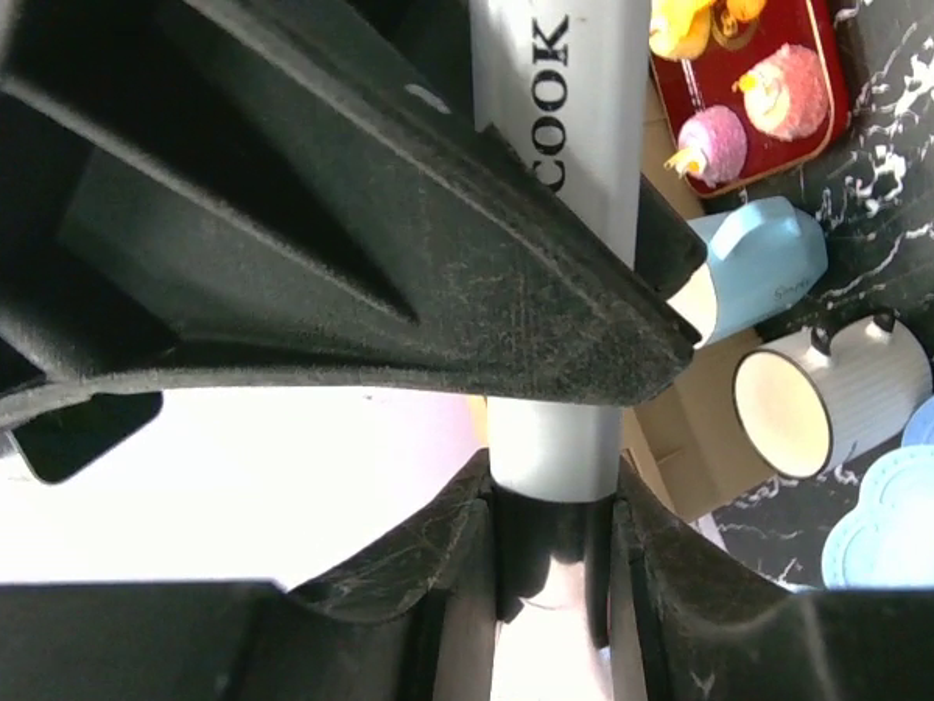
**What should the robot do to move the white mug seen at (833,388) to where the light-blue mug seen at (765,265) is? Give the distances along the camera's left/right, up/down and forward/back.
1: right 2.7 cm, then down 7.8 cm, then forward 4.1 cm
2: left 2.7 cm, then up 7.8 cm, then forward 4.1 cm
3: right 2.7 cm, then up 7.8 cm, then forward 4.1 cm
4: left 2.7 cm, then down 7.8 cm, then forward 4.1 cm**
2

**Is the white mug seen at (833,388) less wide than 4 cm?
1: Yes
2: No**
2

